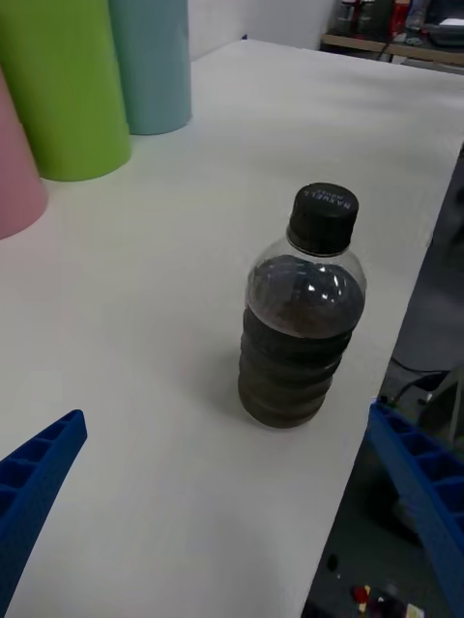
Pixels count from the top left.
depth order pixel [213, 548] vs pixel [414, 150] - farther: Pixel [414, 150].
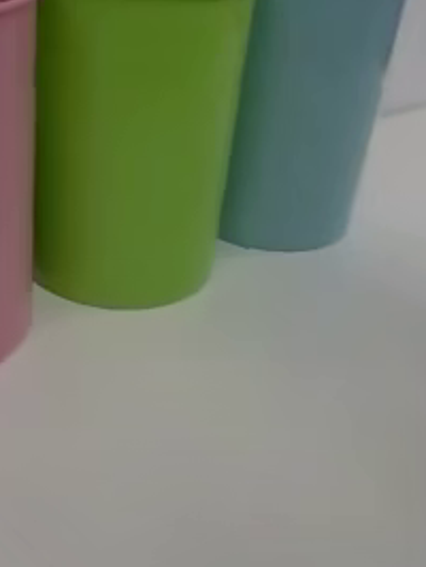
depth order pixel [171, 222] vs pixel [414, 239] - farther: Pixel [414, 239].
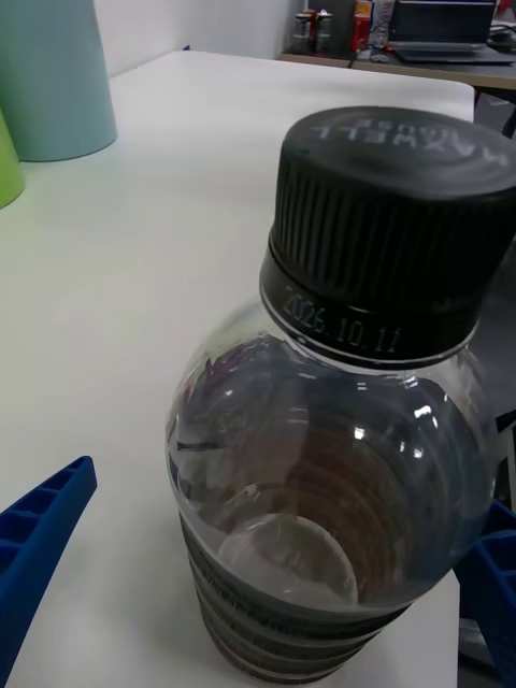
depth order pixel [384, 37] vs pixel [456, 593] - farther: Pixel [384, 37].
